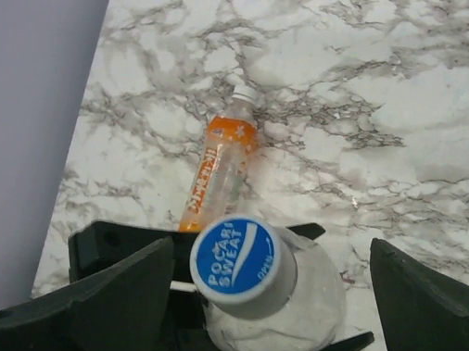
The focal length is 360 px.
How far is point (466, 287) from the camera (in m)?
0.091
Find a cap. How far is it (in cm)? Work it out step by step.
Pixel: (243, 267)
Edges: (216, 304), (272, 227)
Apparent size = √((272 - 216)² + (304 - 227)²) = 95 px
True size ≈ 2.8 cm
Distance = focal length × true size / apparent size = 360 × 2.8 / 95 = 10.6 cm
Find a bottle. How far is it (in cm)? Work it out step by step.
Pixel: (231, 134)
Edges: (202, 155), (245, 167)
Apparent size = √((245 - 202)² + (167 - 155)²) = 45 px
True size ≈ 5.6 cm
Distance = focal length × true size / apparent size = 360 × 5.6 / 45 = 44.8 cm
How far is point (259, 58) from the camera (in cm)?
50.8
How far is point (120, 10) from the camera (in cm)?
62.1
